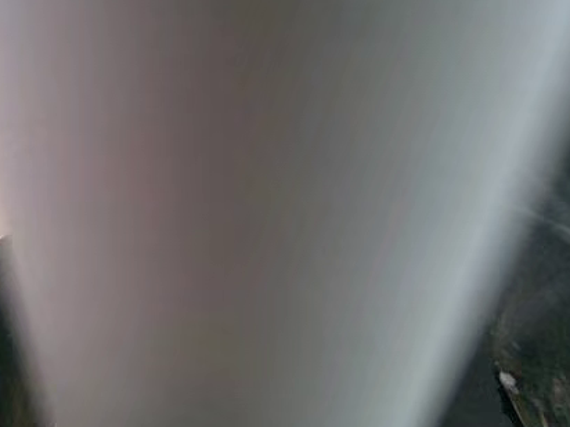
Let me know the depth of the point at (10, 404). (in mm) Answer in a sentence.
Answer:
From the viewpoint of this photo, the point at (10, 404) is 68 mm away.
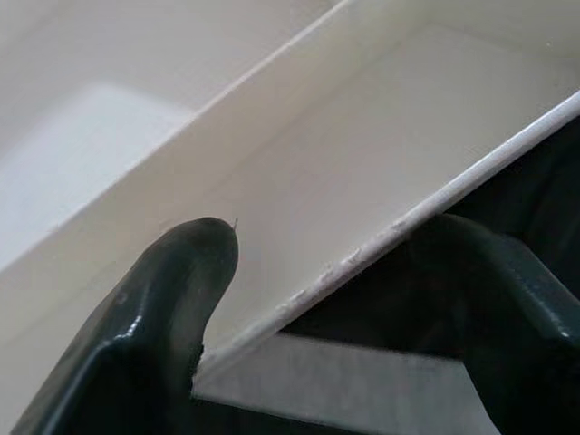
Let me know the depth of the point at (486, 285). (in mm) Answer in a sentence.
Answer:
From the viewpoint of this photo, the point at (486, 285) is 70 mm away.
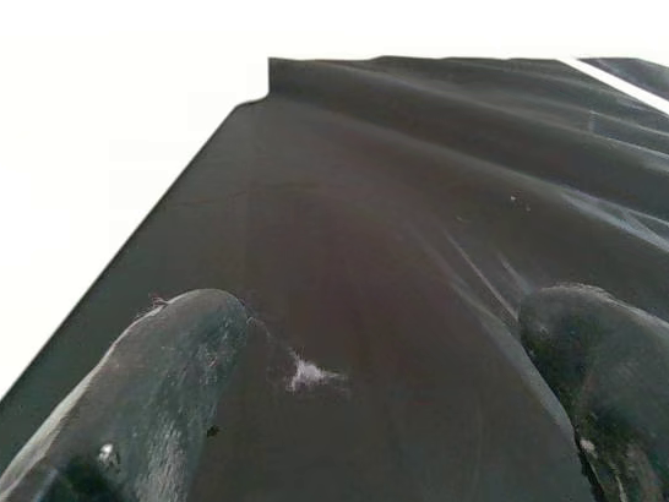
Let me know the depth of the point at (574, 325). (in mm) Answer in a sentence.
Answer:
From the viewpoint of this photo, the point at (574, 325) is 82 mm away.
